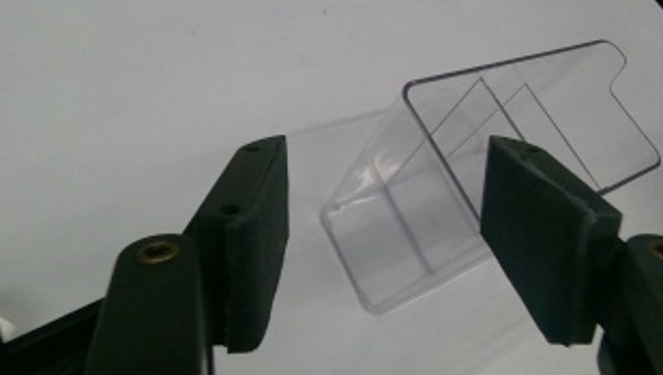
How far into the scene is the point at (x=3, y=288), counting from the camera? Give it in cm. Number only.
18.3
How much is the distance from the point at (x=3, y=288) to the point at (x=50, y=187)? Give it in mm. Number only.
44
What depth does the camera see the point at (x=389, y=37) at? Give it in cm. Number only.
31.0
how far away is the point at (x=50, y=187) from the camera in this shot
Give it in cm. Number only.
20.3
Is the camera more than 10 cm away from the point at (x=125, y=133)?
yes
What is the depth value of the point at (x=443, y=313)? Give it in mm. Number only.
235
